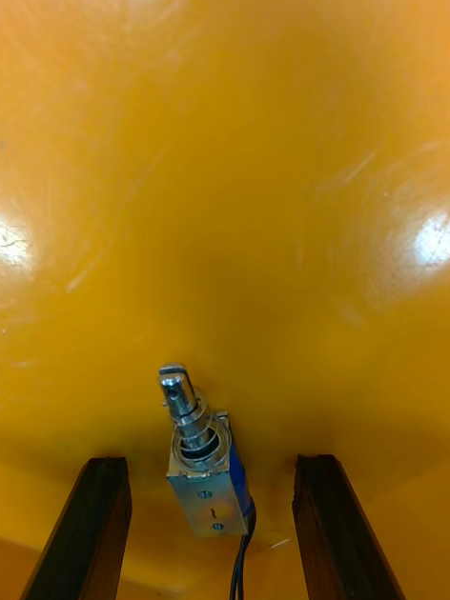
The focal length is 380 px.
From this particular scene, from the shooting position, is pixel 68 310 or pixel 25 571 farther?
pixel 25 571

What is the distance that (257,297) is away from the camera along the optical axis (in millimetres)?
72

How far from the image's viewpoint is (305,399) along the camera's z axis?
0.089 m

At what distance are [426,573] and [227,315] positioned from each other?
0.288ft

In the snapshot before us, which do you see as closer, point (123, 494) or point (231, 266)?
point (231, 266)

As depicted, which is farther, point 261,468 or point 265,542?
point 265,542

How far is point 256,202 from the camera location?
62 millimetres

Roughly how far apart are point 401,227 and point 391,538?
9.2 centimetres

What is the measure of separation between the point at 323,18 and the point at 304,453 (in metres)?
0.094

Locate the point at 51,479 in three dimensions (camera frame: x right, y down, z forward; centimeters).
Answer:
(-4.8, 5.0, 10.3)

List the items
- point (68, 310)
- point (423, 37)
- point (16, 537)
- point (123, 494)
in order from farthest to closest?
point (16, 537) > point (123, 494) > point (68, 310) > point (423, 37)

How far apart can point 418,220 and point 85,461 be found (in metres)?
0.097

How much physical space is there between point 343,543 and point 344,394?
0.030 meters

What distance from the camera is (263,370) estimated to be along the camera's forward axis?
83 millimetres

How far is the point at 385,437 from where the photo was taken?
3.88 inches

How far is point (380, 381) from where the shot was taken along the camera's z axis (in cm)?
8.7

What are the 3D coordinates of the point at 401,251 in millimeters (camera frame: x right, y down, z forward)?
(32, -9, 68)

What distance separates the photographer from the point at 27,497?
0.353 feet

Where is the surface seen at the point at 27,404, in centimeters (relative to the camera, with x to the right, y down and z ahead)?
(-4.6, 2.4, 8.6)

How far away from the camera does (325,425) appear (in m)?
0.095

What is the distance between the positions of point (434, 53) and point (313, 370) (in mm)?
60

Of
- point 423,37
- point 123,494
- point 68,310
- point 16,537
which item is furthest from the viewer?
point 16,537

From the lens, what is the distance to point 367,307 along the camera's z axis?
75 mm
